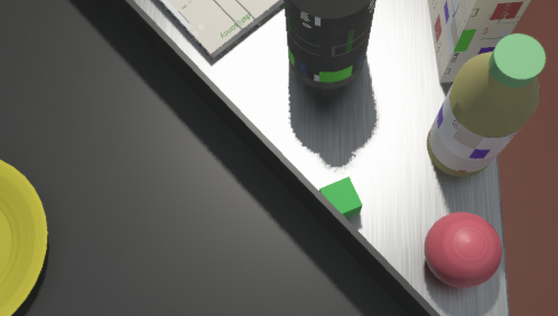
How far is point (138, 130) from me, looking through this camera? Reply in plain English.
Approximately 57.8 centimetres.
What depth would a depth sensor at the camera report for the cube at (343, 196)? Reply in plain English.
Looks like 52.9 centimetres.
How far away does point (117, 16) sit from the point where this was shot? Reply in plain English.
61.2 centimetres from the camera.
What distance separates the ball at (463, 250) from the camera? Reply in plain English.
The camera is 48.2 centimetres from the ball at (463, 250).
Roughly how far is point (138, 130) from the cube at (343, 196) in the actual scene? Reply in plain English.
roughly 18.7 centimetres
